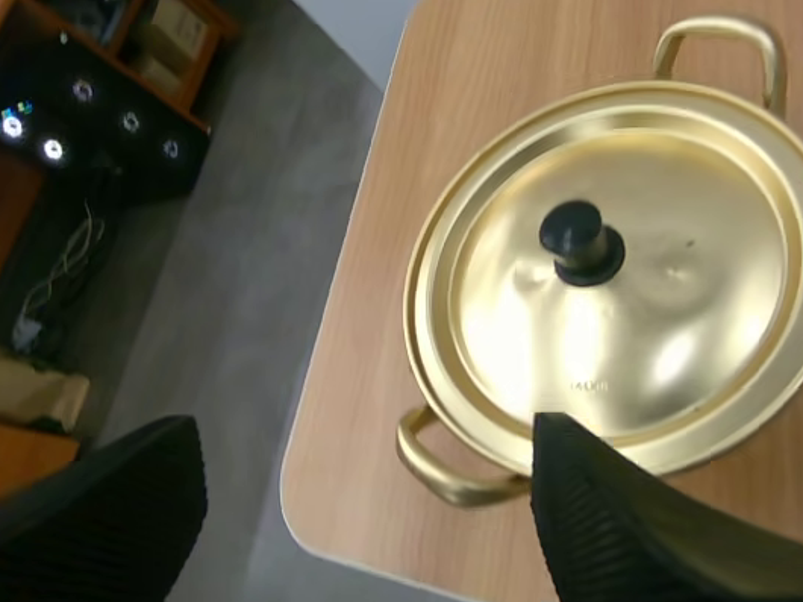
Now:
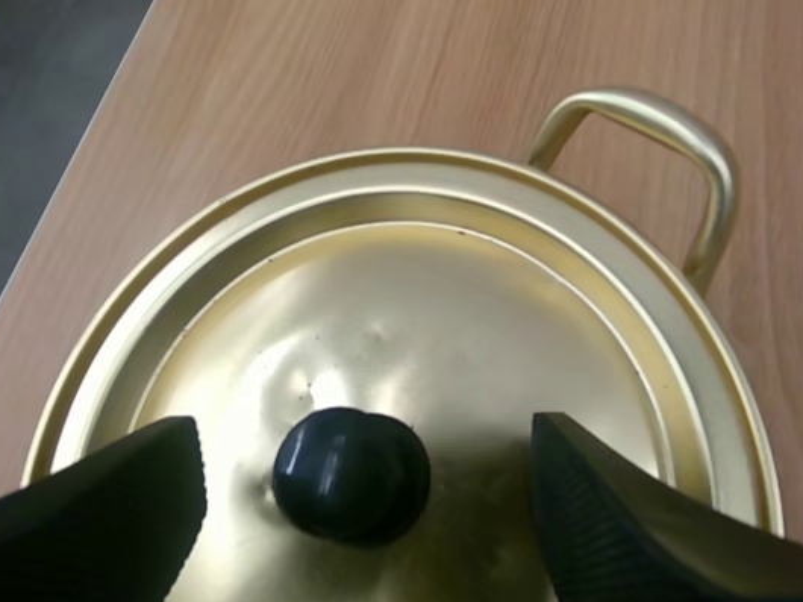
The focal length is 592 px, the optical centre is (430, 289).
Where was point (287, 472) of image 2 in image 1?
[545, 242]
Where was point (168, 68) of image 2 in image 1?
[404, 125]
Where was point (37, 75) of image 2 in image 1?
[270, 202]
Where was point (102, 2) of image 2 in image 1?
[308, 134]
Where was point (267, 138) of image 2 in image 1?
[479, 147]
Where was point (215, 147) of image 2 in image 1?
[446, 163]
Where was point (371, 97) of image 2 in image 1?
[545, 101]
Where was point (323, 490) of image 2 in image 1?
[565, 244]
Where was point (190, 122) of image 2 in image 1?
[425, 153]
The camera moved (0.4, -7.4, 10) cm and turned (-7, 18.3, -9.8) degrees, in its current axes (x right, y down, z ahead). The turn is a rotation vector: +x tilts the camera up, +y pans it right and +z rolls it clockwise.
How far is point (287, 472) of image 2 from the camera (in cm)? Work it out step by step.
Match in image 1: (545, 242)
Lens distortion: small
Corrected for the turn = (545, 242) rotated by (7, -18.3, 9.8) degrees = (368, 173)
Disparity in y = 173 - 472 = -299 px
Pixels from centre = 173 - 289 = -116 px
Depth = (focal length * move down - pixels from centre * move ahead) / disparity = (592 * (-7.4) - (-116) * 10) / (-299) = (-4380.8 - (-1160)) / (-299) = -3220.8 / (-299) = 10.8 cm
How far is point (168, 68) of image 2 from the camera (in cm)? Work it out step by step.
Match in image 1: (404, 125)
Lens distortion: small
Corrected for the turn = (404, 125) rotated by (7, -18.3, 9.8) degrees = (239, 11)
Disparity in x = 239 - 168 = 71 px
Pixels from centre = 239 - 430 = -191 px
Depth = (focal length * move right - pixels from centre * move ahead) / disparity = (592 * 0.4 - (-191) * 10) / 71 = (236.8 - (-1910)) / 71 = 2146.8 / 71 = 30.2 cm
